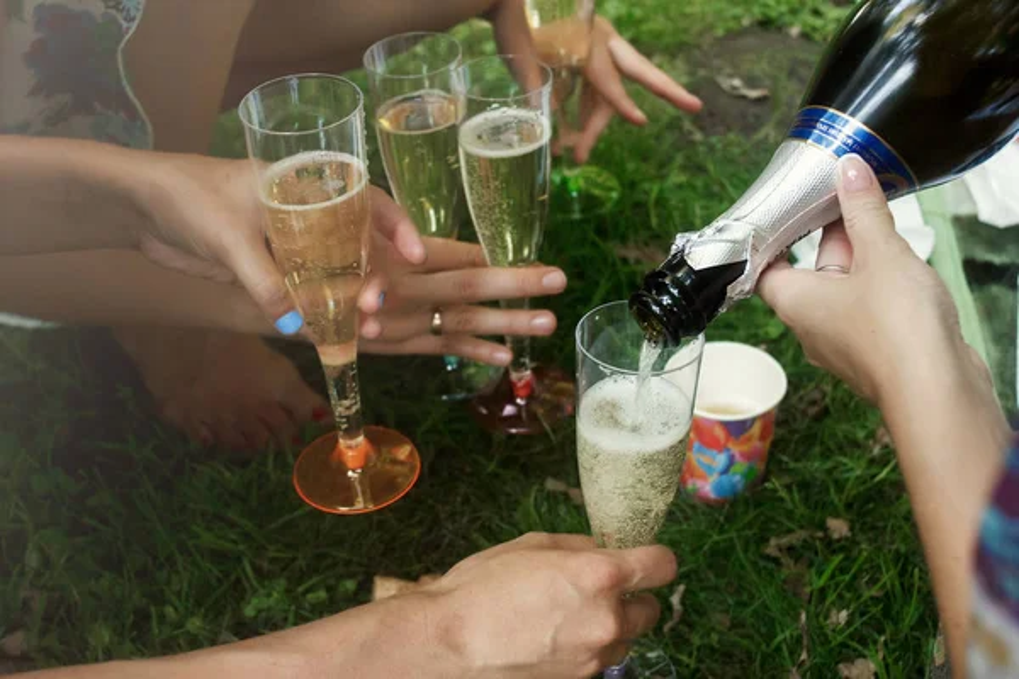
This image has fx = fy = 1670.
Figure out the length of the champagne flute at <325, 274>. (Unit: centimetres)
20.6
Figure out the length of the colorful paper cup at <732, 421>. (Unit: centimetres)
9.0
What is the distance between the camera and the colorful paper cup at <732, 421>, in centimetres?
89.4
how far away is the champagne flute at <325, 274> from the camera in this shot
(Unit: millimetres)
772
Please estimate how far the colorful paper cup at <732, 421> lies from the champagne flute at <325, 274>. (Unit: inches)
9.8
